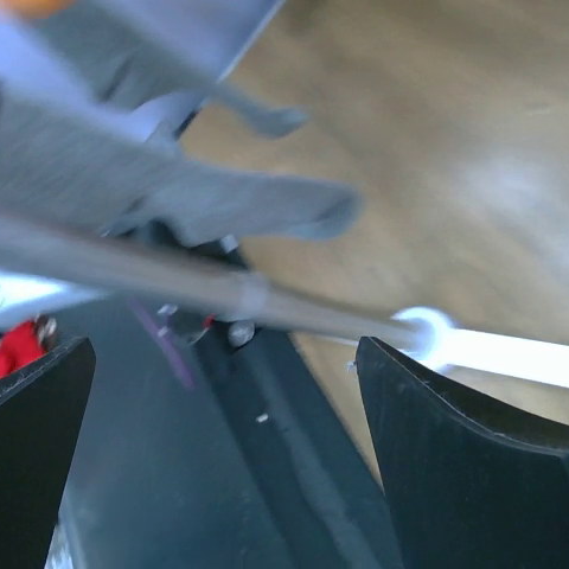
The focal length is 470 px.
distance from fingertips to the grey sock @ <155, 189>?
It measures 15.1 centimeters.

